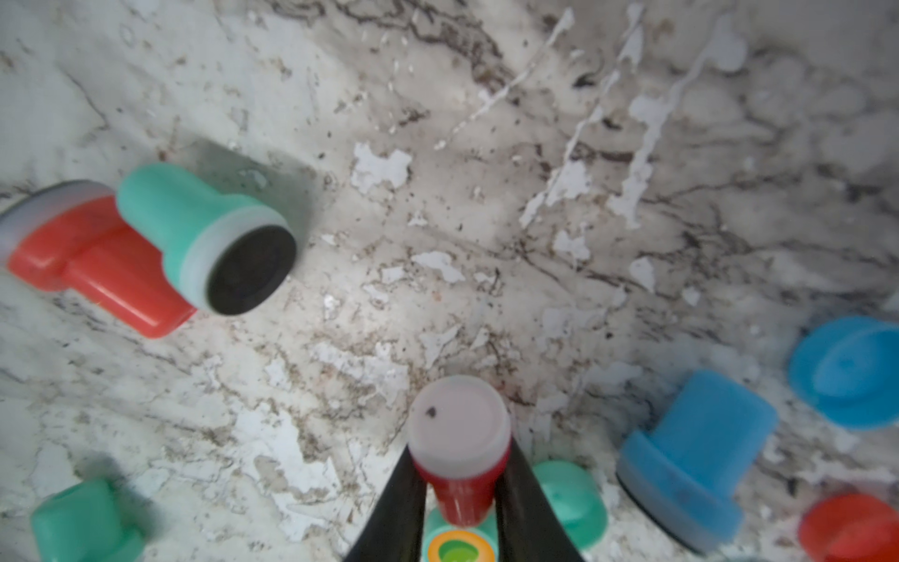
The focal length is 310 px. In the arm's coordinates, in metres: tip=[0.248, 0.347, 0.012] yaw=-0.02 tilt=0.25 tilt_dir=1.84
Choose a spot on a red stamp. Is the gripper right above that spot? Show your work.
Red stamp: pixel (461, 491)
Going straight down, the gripper lands at: (453, 458)
Gap right in the image ≈ 0.004 m
Gap up in the image ≈ 0.008 m (measured in the arm's xy plane; from this camera angle, the point appears below the landing spot)
Image right, in the arm's axes = (cos(yaw), sin(yaw)) = (cos(-0.02), sin(-0.02)) = (1.000, -0.020)
Image up, in the arm's axes = (-sin(yaw), cos(yaw)) = (0.020, 1.000)
Move = gap right · image right + gap up · image up = 0.004 · (1.000, -0.020) + 0.008 · (0.020, 1.000) = (0.004, 0.008) m
Goal = tip + move = (0.248, 0.347) + (0.004, 0.008) = (0.252, 0.355) m
Distance to move = √(0.004² + 0.008²) = 0.009 m
Lined up (within 0.02 m)? 0.009 < 0.02, so yes
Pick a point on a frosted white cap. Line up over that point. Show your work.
Frosted white cap: pixel (459, 429)
Going straight down, the gripper lands at: (453, 458)
Gap right in the image ≈ 0.003 m
Gap up in the image ≈ 0.021 m
Image right, in the arm's axes = (cos(yaw), sin(yaw)) = (cos(-0.02), sin(-0.02)) = (1.000, -0.020)
Image up, in the arm's axes = (-sin(yaw), cos(yaw)) = (0.020, 1.000)
Move = gap right · image right + gap up · image up = 0.003 · (1.000, -0.020) + 0.021 · (0.020, 1.000) = (0.003, 0.021) m
Goal = tip + move = (0.248, 0.347) + (0.003, 0.021) = (0.251, 0.368) m
Distance to move = √(0.003² + 0.021²) = 0.021 m
Already lined up (within 0.02 m)? 0.021 ≥ 0.02, so no
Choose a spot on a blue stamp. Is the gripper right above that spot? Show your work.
Blue stamp: pixel (700, 457)
Going straight down, the gripper lands at: (453, 458)
Gap right in the image ≈ 0.060 m
Gap up in the image ≈ 0.016 m
Image right, in the arm's axes = (cos(yaw), sin(yaw)) = (cos(-0.02), sin(-0.02)) = (1.000, -0.020)
Image up, in the arm's axes = (-sin(yaw), cos(yaw)) = (0.020, 1.000)
Move = gap right · image right + gap up · image up = 0.060 · (1.000, -0.020) + 0.016 · (0.020, 1.000) = (0.060, 0.015) m
Goal = tip + move = (0.248, 0.347) + (0.060, 0.015) = (0.308, 0.362) m
Distance to move = √(0.060² + 0.015²) = 0.062 m
Lined up (within 0.02 m)? 0.062 ≥ 0.02, so no
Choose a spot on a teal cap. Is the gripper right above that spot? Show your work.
Teal cap: pixel (577, 501)
Going straight down, the gripper lands at: (453, 458)
Gap right in the image ≈ 0.037 m
Gap up in the image ≈ -0.011 m
Image right, in the arm's axes = (cos(yaw), sin(yaw)) = (cos(-0.02), sin(-0.02)) = (1.000, -0.020)
Image up, in the arm's axes = (-sin(yaw), cos(yaw)) = (0.020, 1.000)
Move = gap right · image right + gap up · image up = 0.037 · (1.000, -0.020) + (-0.011) · (0.020, 1.000) = (0.037, -0.012) m
Goal = tip + move = (0.248, 0.347) + (0.037, -0.012) = (0.285, 0.335) m
Distance to move = √(0.037² + (-0.012)²) = 0.039 m
Lined up (within 0.02 m)? 0.039 ≥ 0.02, so no
